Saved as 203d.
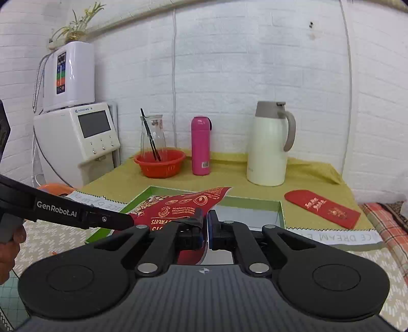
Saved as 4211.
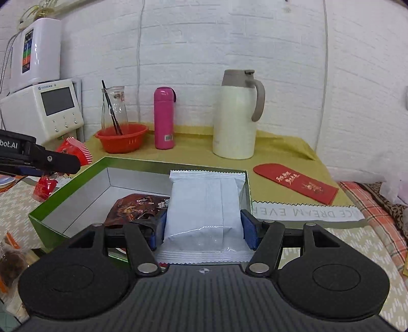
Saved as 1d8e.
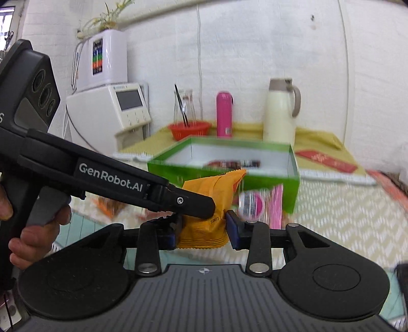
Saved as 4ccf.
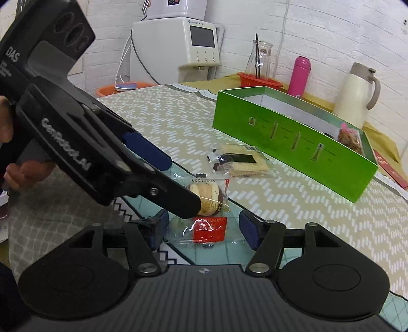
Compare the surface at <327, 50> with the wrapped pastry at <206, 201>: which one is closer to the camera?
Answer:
wrapped pastry at <206, 201>
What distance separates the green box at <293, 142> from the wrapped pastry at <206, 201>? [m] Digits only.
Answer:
0.176
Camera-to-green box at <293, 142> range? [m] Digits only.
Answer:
0.253
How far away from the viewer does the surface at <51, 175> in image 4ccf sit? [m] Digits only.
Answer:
0.181
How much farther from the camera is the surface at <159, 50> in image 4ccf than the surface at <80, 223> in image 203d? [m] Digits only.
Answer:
0.657
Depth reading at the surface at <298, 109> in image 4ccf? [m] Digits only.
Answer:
0.407
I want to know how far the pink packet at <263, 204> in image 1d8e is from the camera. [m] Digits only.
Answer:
0.260
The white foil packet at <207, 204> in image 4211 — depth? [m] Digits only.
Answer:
0.141
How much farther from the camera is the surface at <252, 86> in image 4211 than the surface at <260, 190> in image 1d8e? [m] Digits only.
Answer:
0.195
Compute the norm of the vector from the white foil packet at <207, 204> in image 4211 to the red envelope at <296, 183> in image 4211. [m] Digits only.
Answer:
0.355
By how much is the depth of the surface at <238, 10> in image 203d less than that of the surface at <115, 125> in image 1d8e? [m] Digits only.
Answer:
0.247
